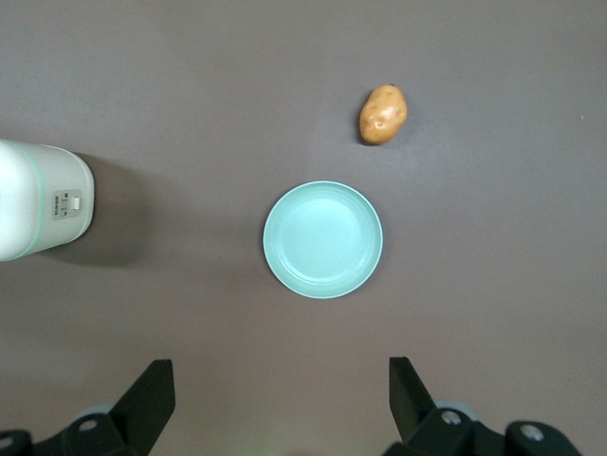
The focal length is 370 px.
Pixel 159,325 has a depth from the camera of 656 mm.
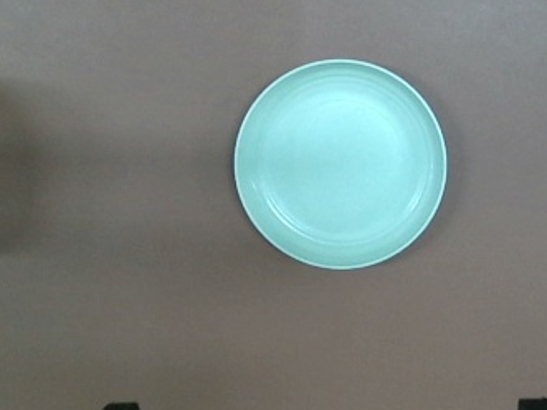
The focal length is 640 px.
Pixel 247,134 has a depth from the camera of 600 mm.
